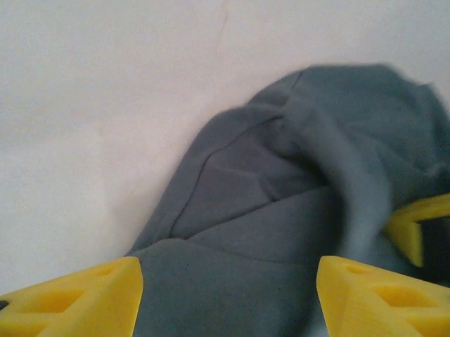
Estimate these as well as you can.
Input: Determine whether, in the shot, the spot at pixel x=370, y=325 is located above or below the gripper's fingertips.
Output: Below
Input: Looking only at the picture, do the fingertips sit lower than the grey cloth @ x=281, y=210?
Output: Yes
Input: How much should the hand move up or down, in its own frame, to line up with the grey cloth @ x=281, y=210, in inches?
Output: 1.7 in down
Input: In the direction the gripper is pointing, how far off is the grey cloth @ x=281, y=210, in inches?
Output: 3.9 in
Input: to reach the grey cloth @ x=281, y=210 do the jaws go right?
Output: Yes
